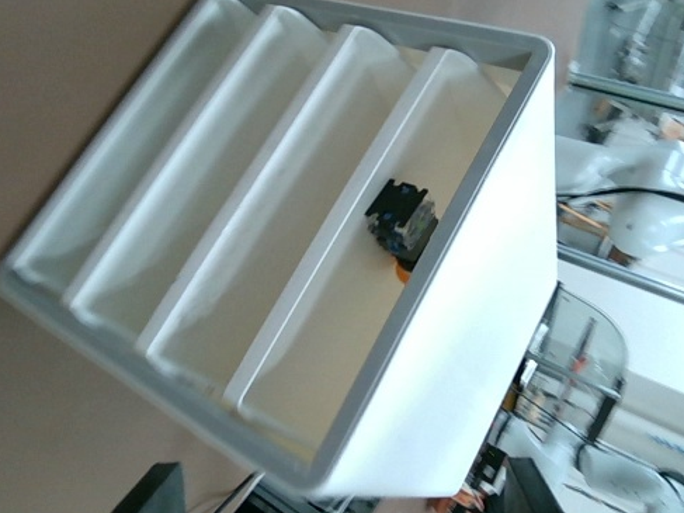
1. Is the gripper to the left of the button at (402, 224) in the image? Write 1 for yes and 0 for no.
1
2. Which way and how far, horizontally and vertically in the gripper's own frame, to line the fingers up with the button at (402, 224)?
Right: 1 inch, then up: 3 inches.
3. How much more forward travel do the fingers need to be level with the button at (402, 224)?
7 inches.
